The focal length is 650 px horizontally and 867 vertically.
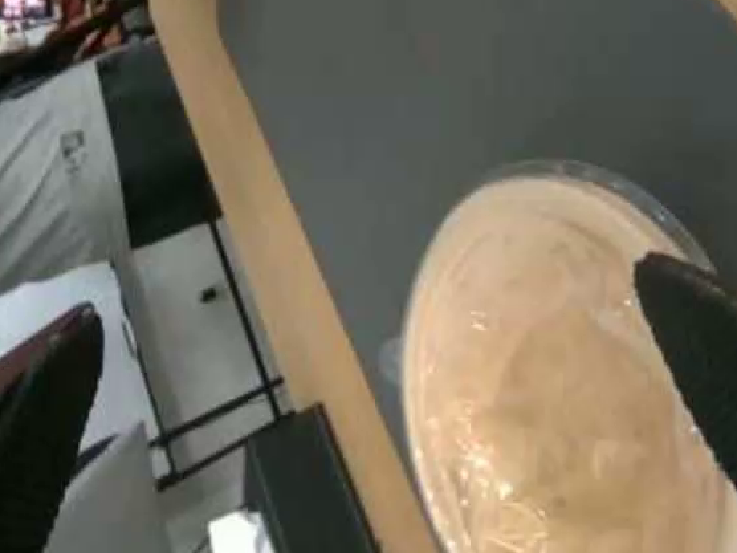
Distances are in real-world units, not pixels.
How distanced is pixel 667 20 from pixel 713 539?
0.461 ft

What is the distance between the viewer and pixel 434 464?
0.348 metres

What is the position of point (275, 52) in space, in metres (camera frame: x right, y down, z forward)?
(-0.092, -0.163, 0.615)

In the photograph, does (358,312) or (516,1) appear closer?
(516,1)

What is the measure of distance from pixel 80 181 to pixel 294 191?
2.667 ft

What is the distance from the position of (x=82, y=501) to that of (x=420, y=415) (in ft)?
5.070

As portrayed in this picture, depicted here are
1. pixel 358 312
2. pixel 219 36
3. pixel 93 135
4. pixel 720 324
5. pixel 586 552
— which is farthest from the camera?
pixel 93 135

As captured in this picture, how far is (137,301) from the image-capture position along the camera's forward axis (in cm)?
327.8

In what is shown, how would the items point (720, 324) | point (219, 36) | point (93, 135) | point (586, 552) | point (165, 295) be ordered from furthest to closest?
point (165, 295)
point (93, 135)
point (219, 36)
point (586, 552)
point (720, 324)

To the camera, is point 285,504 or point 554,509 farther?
point 285,504

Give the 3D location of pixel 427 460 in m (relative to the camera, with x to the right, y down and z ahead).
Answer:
(0.030, 0.074, 0.351)

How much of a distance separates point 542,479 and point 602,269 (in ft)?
0.400

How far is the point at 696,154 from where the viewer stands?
256 mm

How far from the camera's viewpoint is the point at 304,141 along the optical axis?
0.602 metres

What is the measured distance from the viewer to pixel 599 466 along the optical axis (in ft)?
0.933

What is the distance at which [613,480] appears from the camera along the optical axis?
278 mm

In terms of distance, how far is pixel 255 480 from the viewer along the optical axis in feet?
2.270

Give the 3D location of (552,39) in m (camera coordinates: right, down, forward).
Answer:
(0.084, -0.083, 0.304)

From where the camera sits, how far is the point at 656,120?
10.54 inches

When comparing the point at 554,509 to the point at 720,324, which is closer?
the point at 720,324

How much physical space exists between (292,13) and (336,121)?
9.0 centimetres

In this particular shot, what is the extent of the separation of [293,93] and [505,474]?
36.3 centimetres

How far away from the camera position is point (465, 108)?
374 millimetres
